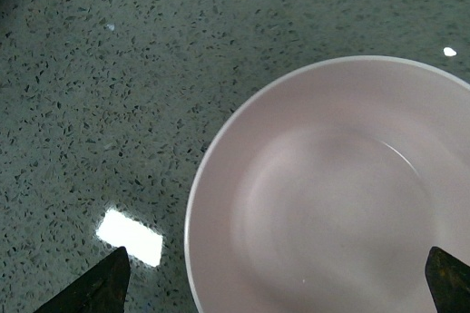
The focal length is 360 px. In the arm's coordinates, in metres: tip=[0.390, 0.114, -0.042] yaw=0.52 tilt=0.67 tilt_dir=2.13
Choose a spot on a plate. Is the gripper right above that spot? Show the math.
Plate: at (361, 162)
Spot straight below the gripper: (262, 246)
Offset right in the image ≈ 0.042 m
Offset up in the image ≈ 0.038 m
Image right, in the arm's axes = (cos(yaw), sin(yaw)) = (cos(0.52), sin(0.52)) = (0.868, 0.497)
Image up, in the arm's axes = (-sin(yaw), cos(yaw)) = (-0.497, 0.868)
Move = offset right × image right + offset up × image up = 0.042 × (0.868, 0.497) + 0.038 × (-0.497, 0.868) = (0.018, 0.054) m
New position = tip + move = (0.390, 0.114) + (0.018, 0.054) = (0.408, 0.168) m
Distance to move = √(0.018² + 0.054²) = 0.057 m
Lined up (within 0.02 m)? 0.057 ≥ 0.02, so no
